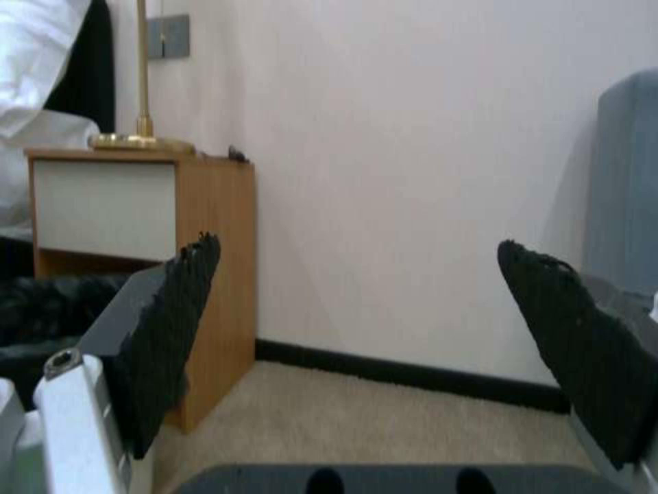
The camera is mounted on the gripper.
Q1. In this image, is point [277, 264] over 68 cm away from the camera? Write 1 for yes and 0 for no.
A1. 1

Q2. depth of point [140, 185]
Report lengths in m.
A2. approximately 0.660 m

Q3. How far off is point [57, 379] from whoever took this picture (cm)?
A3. approximately 6.4 cm

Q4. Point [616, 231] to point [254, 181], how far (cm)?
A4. approximately 82.3 cm

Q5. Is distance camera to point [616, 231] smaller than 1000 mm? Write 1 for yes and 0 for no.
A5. 1

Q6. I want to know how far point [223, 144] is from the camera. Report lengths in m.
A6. approximately 0.982 m

